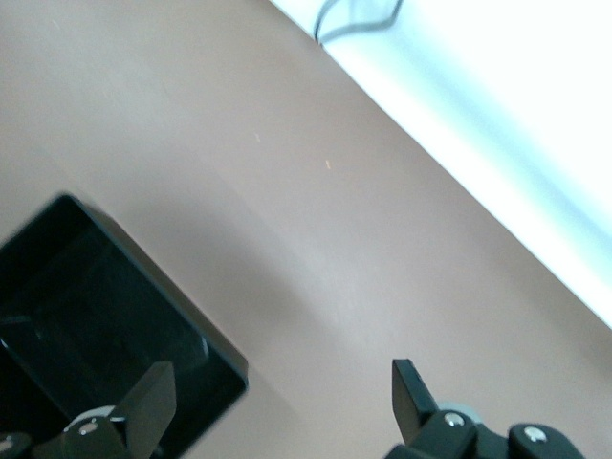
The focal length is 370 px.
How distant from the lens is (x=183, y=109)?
0.56 meters

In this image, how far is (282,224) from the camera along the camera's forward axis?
53.8 cm

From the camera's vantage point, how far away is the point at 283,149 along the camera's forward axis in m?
0.55

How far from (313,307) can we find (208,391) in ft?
0.60

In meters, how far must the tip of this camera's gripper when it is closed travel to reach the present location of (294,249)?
0.37

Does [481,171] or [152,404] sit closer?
[152,404]

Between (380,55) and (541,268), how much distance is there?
392mm

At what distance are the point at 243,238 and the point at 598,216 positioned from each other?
49.3 cm

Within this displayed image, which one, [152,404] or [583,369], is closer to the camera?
[152,404]

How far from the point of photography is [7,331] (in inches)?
19.90

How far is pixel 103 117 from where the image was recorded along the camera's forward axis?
21.65 inches

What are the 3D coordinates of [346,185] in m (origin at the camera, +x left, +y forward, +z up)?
(-0.056, 0.548, 0.068)

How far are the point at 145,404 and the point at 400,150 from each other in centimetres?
50.9

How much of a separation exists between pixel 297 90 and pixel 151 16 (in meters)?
0.26

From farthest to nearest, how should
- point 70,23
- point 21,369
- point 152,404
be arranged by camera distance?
point 70,23
point 21,369
point 152,404

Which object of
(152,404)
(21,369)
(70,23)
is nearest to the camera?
(152,404)

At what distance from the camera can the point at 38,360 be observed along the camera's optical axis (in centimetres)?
50.2

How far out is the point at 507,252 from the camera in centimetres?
54.3

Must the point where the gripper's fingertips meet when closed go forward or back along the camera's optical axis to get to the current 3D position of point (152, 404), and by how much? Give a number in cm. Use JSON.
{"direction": "back", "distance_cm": 3.7}

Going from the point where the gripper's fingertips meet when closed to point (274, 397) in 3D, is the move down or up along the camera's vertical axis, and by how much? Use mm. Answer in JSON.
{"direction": "down", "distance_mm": 170}

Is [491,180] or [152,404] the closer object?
[152,404]

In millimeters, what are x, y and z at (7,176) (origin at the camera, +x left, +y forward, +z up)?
(440, 535, 80)

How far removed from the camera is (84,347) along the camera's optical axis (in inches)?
19.96

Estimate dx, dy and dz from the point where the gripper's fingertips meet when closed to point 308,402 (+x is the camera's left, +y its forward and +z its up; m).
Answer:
(-0.011, 0.345, -0.177)

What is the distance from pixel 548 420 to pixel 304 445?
0.34 meters

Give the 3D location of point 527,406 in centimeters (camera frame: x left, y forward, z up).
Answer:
(-30.8, 51.6, -24.8)

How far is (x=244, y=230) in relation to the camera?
1.757 feet
